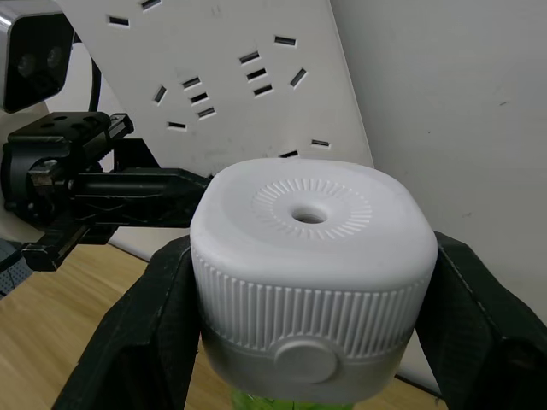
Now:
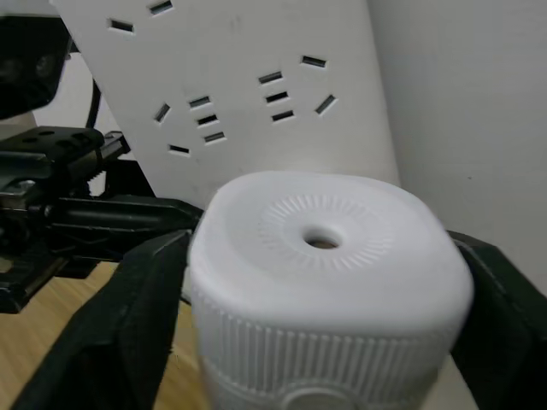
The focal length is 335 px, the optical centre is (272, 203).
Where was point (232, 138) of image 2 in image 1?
[221, 113]
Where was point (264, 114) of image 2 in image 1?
[247, 89]
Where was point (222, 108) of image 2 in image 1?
[211, 87]
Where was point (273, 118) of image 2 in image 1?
[254, 92]
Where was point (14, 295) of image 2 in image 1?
[50, 256]
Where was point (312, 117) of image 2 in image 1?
[287, 90]
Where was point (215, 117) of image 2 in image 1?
[206, 95]
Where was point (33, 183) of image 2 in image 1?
[55, 161]
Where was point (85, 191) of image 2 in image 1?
[97, 167]
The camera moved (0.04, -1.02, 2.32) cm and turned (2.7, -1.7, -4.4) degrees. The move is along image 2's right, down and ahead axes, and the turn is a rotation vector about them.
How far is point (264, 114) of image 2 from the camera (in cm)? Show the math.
Match in image 1: (247, 89)
Lens distortion: small
With the camera's turn undone = (247, 89) rotated by (-2.7, 1.7, 4.4) degrees = (265, 105)
Disparity in y = 105 − 114 = -9 px, too small to triangulate
Depth ≈ 10.2 cm
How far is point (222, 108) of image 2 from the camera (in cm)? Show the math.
Match in image 1: (211, 87)
Lens distortion: small
With the camera's turn undone = (211, 87) rotated by (-2.7, 1.7, 4.4) degrees = (230, 101)
Disparity in x = 230 − 222 = 8 px, too small to triangulate
Depth ≈ 10.2 cm
